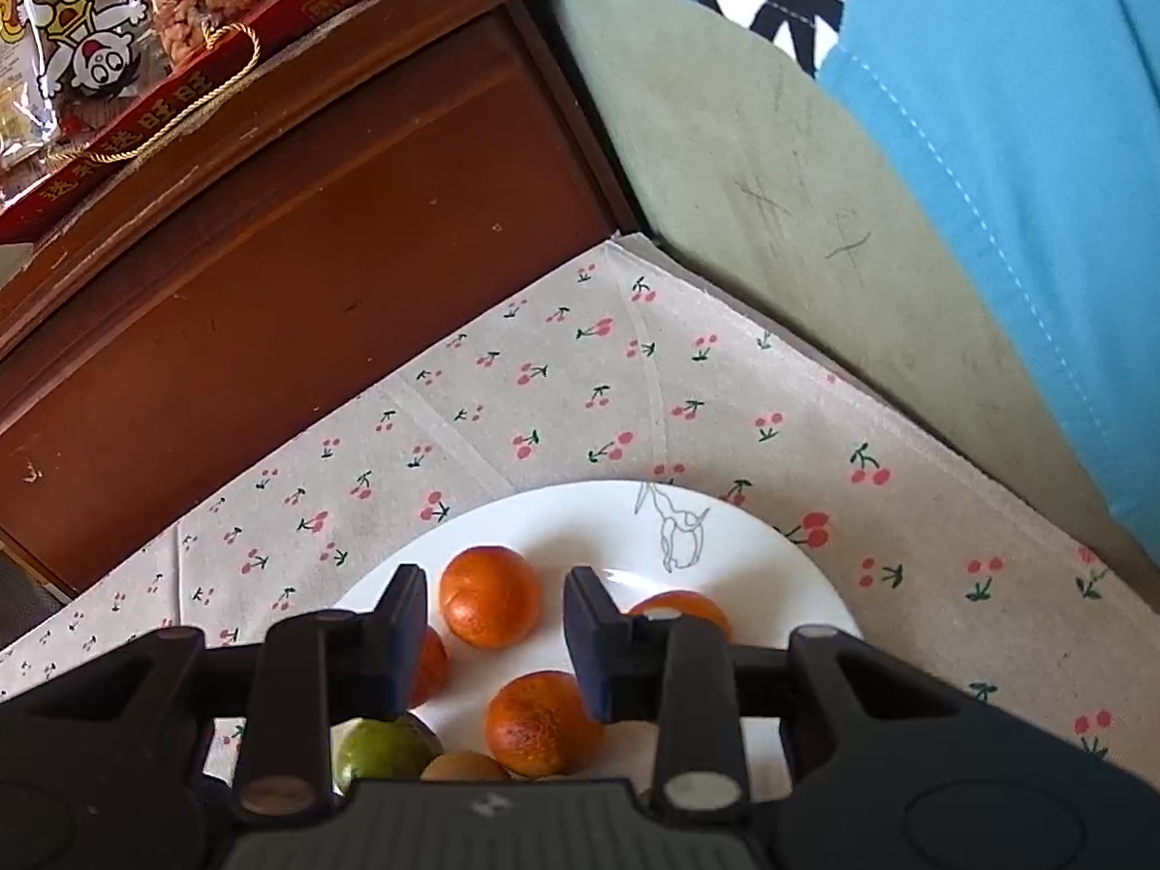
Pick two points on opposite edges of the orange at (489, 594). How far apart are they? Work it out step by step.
Real size ≈ 3.3 cm
Opposite edges: (489, 545), (489, 651)
Size in the image = 651 − 545 = 106 px
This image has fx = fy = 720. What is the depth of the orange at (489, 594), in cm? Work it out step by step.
Depth = focal length × real size / size in the image = 720 × 3.3 / 106 = 22.4 cm
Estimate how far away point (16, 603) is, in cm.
56.5
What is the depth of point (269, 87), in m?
0.289
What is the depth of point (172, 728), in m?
0.068
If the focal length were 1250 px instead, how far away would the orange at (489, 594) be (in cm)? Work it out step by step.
Depth = focal length × real size / size in the image = 1250 × 3.3 / 106 = 38.9 cm
